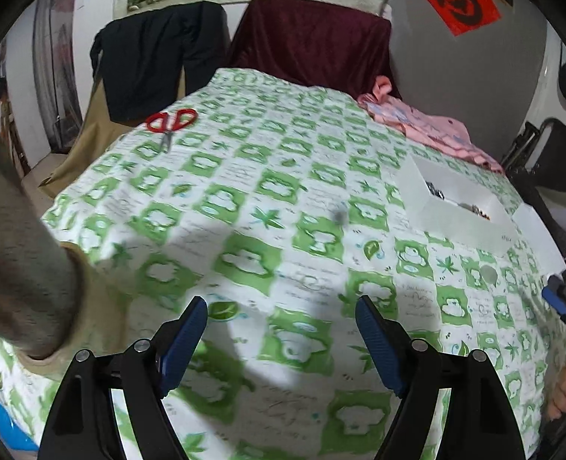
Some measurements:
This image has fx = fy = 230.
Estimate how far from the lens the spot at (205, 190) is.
Roughly 209 mm from the viewpoint.
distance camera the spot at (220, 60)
Somewhere near 545 mm.
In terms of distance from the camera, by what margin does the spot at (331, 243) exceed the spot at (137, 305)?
by 61 mm
